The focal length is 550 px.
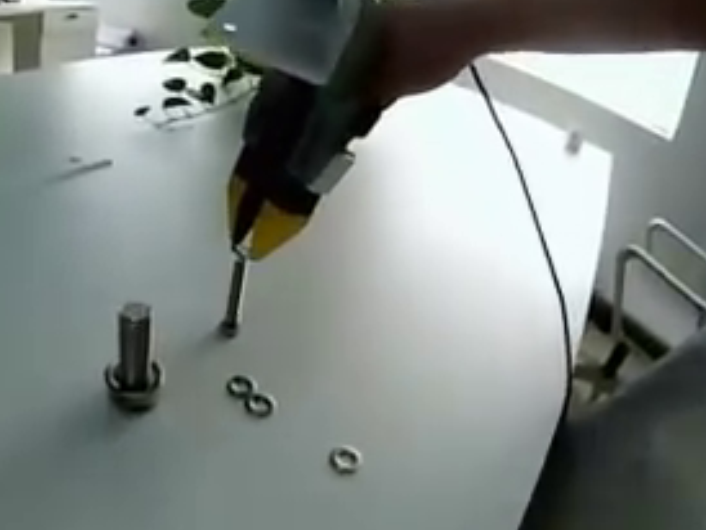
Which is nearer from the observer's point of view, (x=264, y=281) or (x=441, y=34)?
(x=441, y=34)

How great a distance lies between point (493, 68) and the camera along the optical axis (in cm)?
241.8

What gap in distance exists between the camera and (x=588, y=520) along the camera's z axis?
309mm

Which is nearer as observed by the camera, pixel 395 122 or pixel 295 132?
pixel 295 132

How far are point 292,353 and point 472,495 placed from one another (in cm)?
16.3

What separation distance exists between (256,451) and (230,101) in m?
0.820

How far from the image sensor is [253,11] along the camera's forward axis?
0.259 meters

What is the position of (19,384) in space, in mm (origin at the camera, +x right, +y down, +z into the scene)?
(-206, 72, 287)

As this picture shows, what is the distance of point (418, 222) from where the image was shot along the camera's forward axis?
2.230 feet

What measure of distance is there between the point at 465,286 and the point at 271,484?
13.11 inches

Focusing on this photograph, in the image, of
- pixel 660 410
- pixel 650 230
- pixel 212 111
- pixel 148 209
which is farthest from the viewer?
pixel 650 230

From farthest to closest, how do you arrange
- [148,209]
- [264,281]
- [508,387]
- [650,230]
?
[650,230] > [148,209] > [264,281] > [508,387]

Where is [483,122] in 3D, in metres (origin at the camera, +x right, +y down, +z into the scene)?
(0.385, -0.407, 1.500)

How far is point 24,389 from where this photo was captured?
0.936 ft

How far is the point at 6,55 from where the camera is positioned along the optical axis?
2.876 m

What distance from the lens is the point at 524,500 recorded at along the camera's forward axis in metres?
0.326

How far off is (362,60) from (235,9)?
7.4 centimetres

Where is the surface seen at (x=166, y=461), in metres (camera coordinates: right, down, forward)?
(-0.101, 0.110, 0.275)

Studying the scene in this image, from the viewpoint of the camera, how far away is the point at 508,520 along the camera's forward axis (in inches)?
12.11

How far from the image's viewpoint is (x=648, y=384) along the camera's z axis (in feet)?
1.169

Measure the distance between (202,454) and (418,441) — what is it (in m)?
0.143

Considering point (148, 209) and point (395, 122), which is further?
point (395, 122)

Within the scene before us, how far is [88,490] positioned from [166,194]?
39.6cm
